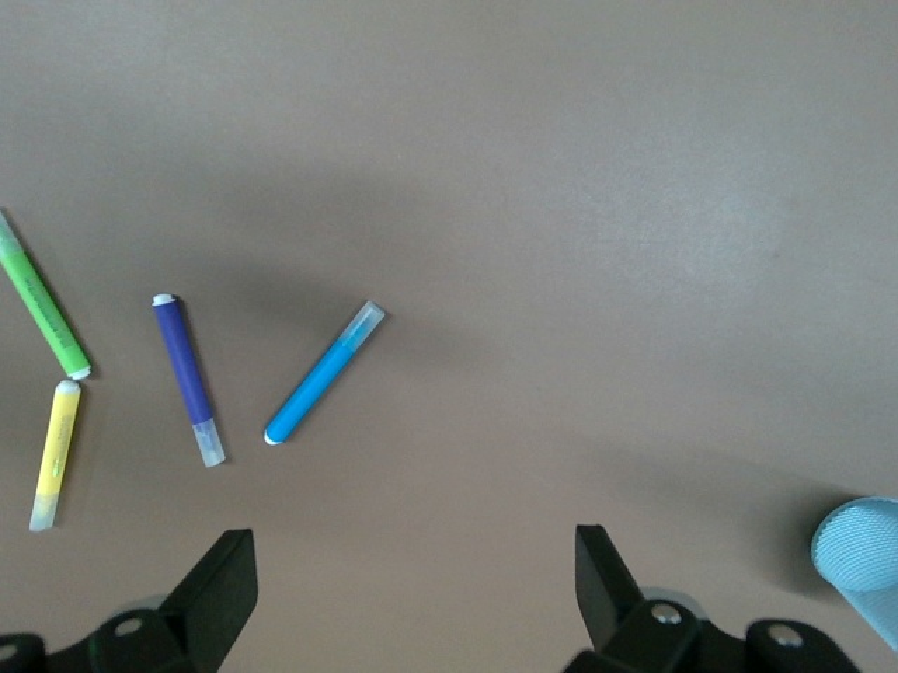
In a left-right mirrored copy of the photo, which side of the green marker at (14, 258) is the blue marker at (338, 356) on, left or right? left
If this image were displayed mirrored, would the green marker at (14, 258) show up on the right or left half? right
Annotating this image, I draw a line starting at the blue marker at (338, 356) and ending at the gripper. Does it head right or left? right
